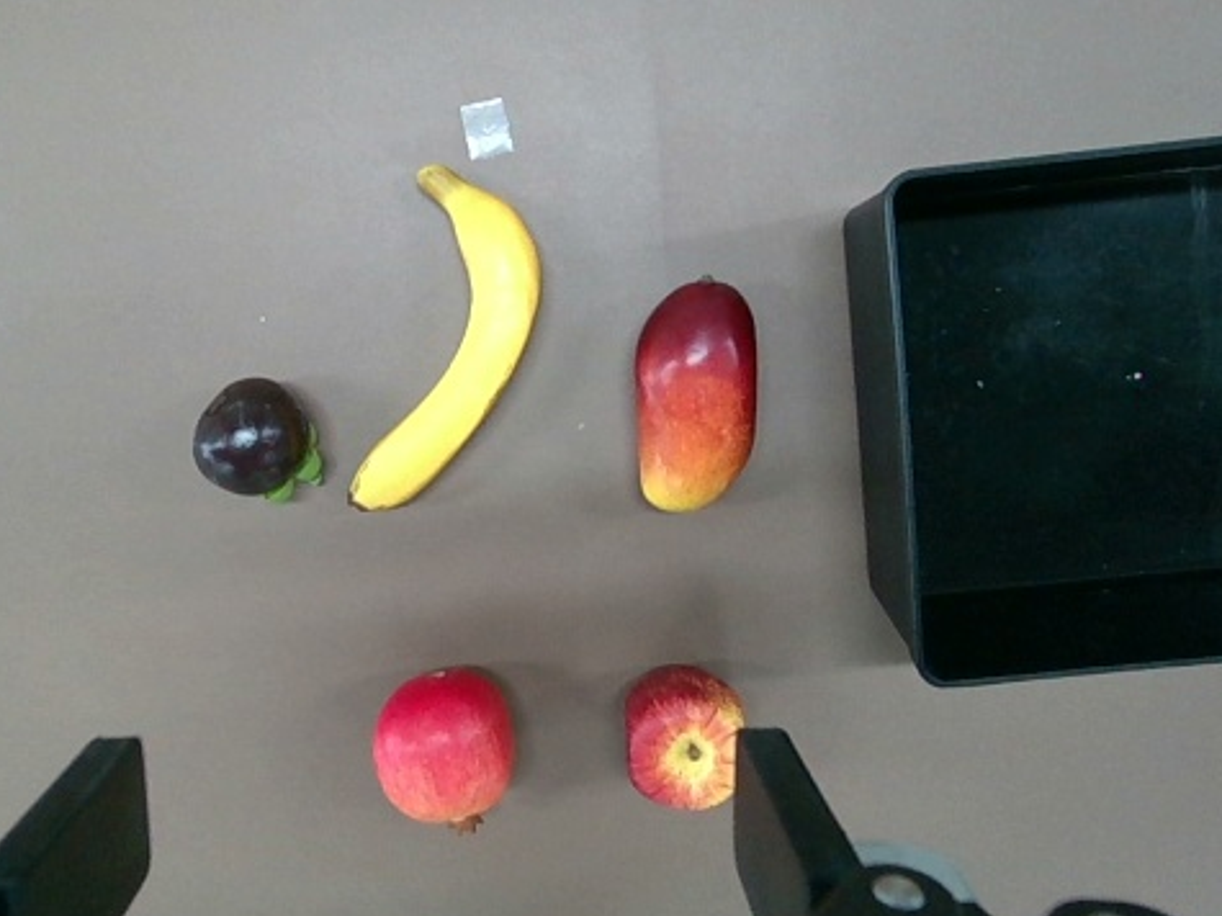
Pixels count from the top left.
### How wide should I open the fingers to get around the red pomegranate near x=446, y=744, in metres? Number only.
0.074

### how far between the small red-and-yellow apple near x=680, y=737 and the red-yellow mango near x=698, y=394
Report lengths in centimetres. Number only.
17.8

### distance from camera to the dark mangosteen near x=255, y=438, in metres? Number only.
0.512

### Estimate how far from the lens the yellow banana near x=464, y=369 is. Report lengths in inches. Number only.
20.9

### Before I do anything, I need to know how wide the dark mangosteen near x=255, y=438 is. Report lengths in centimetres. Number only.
6.4

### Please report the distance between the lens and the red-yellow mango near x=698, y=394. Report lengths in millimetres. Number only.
499

